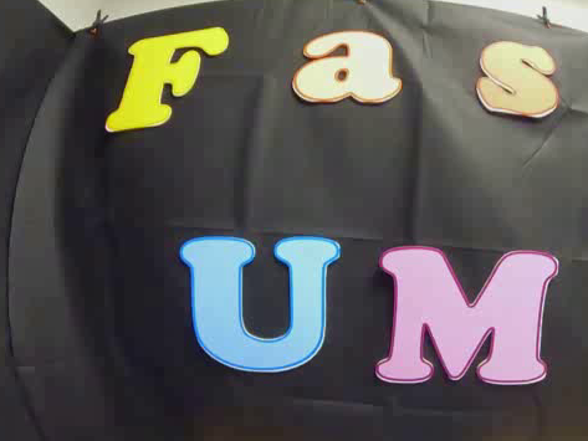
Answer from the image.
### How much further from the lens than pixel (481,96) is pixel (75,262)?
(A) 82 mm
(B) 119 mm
(B)

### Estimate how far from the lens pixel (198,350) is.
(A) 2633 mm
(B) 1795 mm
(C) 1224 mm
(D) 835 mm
(D)

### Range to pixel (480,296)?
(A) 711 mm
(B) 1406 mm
(A)

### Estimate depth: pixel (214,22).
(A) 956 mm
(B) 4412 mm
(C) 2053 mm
(A)

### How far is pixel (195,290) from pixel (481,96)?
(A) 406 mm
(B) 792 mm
(B)

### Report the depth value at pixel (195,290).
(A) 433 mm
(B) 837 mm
(B)

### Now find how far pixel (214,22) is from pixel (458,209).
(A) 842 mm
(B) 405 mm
(A)

